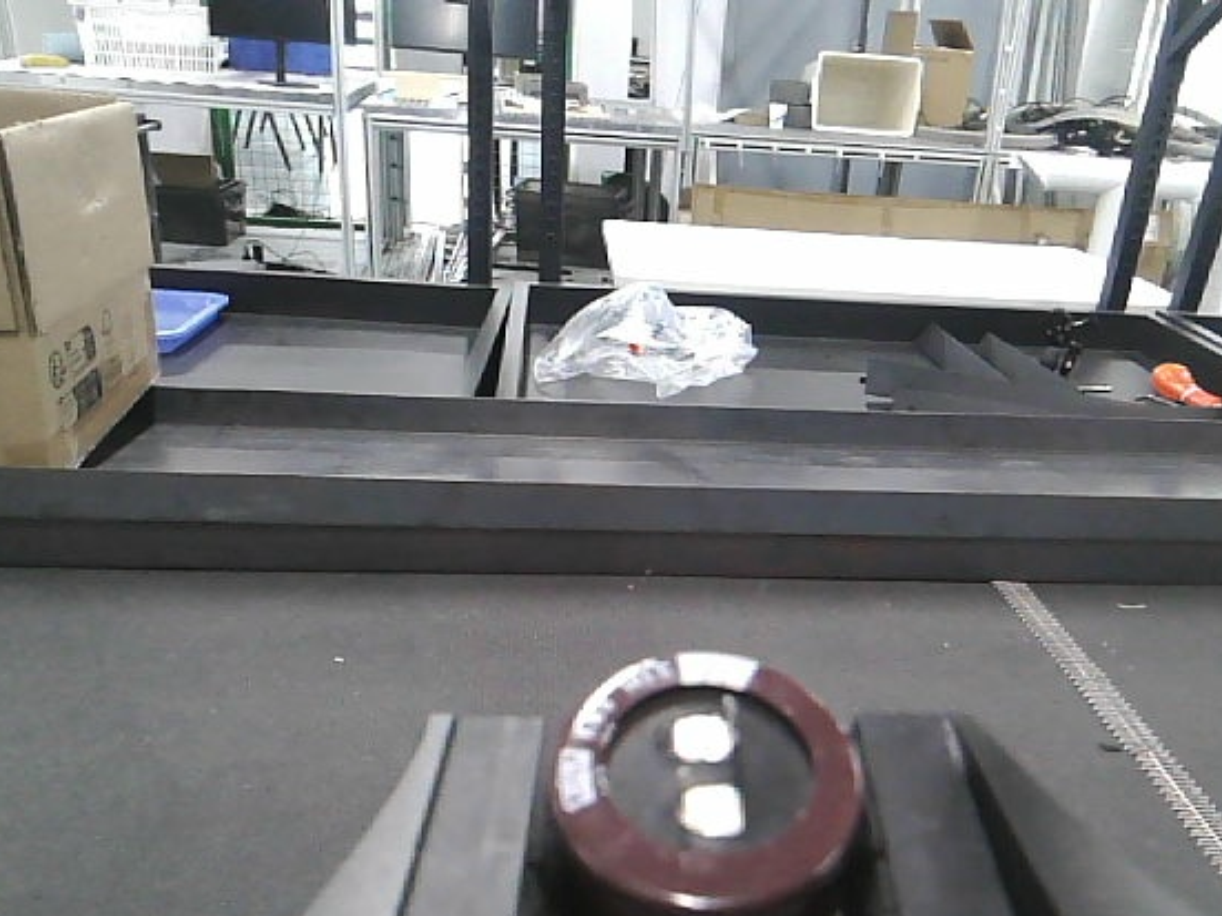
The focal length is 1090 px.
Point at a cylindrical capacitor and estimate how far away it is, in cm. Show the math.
Pixel: (706, 797)
Edge pixels: (562, 858), (843, 858)
Size in the image = 843 - 562 = 281 px
Actual size ≈ 2.3 cm
Depth = focal length * actual size / size in the image = 1090 * 2.3 / 281 = 8.9 cm
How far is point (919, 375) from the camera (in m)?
1.42
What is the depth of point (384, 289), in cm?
168.7
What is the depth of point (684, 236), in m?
2.29
